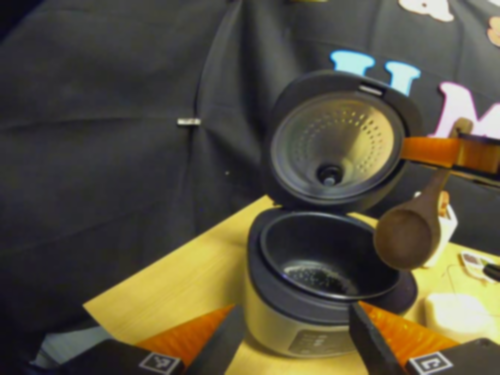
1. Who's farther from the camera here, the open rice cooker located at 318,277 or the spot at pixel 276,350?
open rice cooker located at 318,277
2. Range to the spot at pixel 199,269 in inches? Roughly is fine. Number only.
17
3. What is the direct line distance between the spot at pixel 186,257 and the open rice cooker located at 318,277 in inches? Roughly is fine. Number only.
11
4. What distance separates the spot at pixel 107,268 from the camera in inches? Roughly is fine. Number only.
29
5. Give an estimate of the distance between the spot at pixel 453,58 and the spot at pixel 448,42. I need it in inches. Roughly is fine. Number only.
3
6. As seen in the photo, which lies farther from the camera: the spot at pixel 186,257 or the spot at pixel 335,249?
spot at pixel 186,257
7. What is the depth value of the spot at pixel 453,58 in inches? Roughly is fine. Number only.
20
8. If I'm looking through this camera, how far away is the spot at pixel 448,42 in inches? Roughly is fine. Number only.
19
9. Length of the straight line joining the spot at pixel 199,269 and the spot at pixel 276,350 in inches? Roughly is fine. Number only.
10
